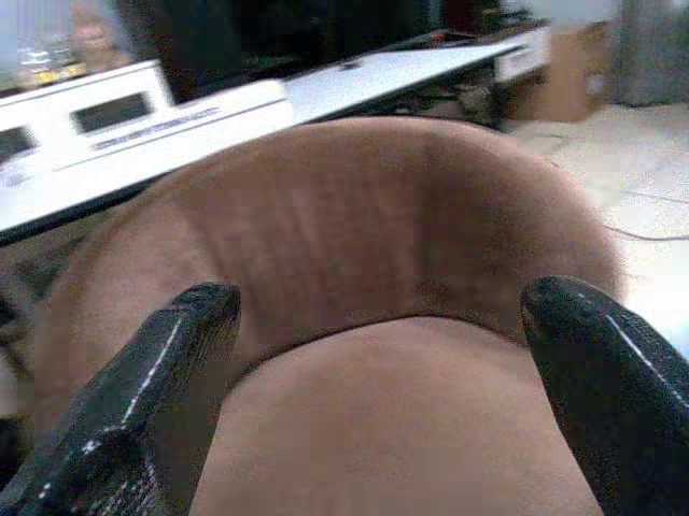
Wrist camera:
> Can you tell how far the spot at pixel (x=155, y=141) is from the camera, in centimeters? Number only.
112.0
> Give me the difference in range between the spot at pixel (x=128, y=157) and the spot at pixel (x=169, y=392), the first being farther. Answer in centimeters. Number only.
95.4
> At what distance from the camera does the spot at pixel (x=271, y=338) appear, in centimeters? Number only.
81.1
